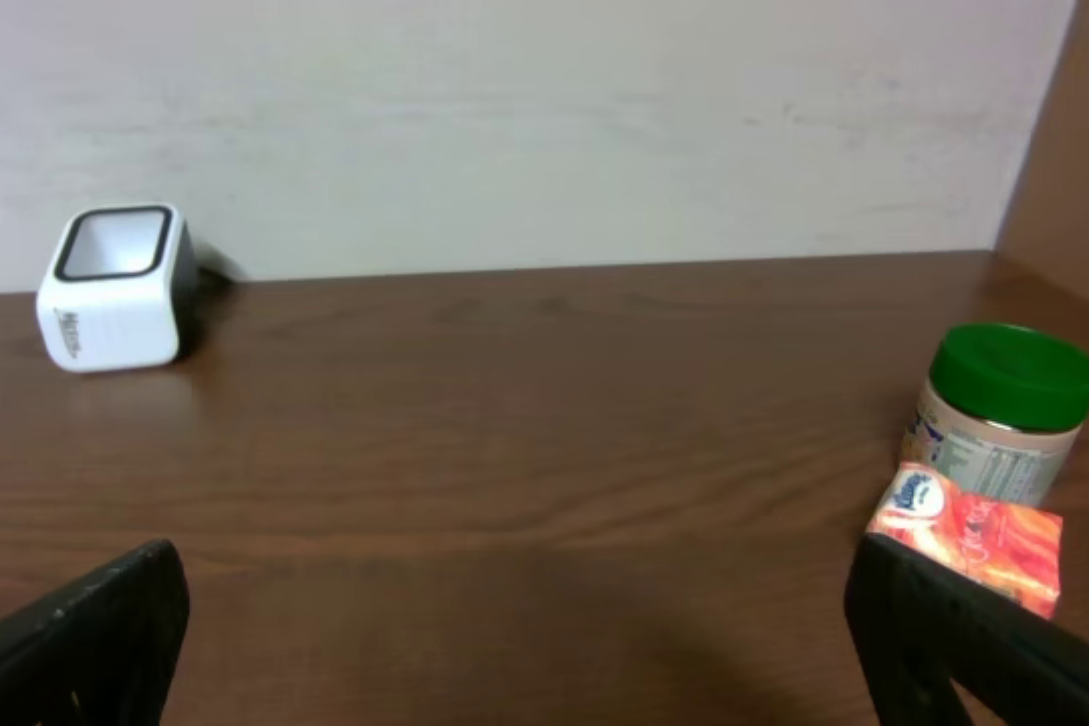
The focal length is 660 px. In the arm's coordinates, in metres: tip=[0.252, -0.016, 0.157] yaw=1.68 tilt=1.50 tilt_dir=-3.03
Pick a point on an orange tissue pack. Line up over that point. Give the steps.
Orange tissue pack: at (991, 537)
Spot straight below the gripper: below the image
Offset right in the image ≈ 0.213 m
Offset up in the image ≈ 0.153 m
Image right, in the arm's axes = (cos(yaw), sin(yaw)) = (cos(1.68), sin(1.68)) = (-0.109, 0.994)
Image up, in the arm's axes = (-sin(yaw), cos(yaw)) = (-0.994, -0.109)
Move = offset right × image right + offset up × image up = 0.213 × (-0.109, 0.994) + 0.153 × (-0.994, -0.109) = (-0.175, 0.195) m
New position = tip + move = (0.252, -0.016) + (-0.175, 0.195) = (0.077, 0.179) m
Distance to move = √((-0.175)² + 0.195²) = 0.262 m
Already lined up (within 0.02 m)? 0.262 ≥ 0.02, so no
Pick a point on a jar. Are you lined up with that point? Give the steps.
Jar: at (1013, 382)
Spot straight below the gripper: below the image
Offset right in the image ≈ 0.232 m
Offset up in the image ≈ 0.195 m
Image right, in the arm's axes = (cos(yaw), sin(yaw)) = (cos(1.68), sin(1.68)) = (-0.109, 0.994)
Image up, in the arm's axes = (-sin(yaw), cos(yaw)) = (-0.994, -0.109)
Move = offset right × image right + offset up × image up = 0.232 × (-0.109, 0.994) + 0.195 × (-0.994, -0.109) = (-0.219, 0.209) m
New position = tip + move = (0.252, -0.016) + (-0.219, 0.209) = (0.033, 0.193) m
Distance to move = √((-0.219)² + 0.209²) = 0.303 m
Lined up (within 0.02 m)? 0.303 ≥ 0.02, so no
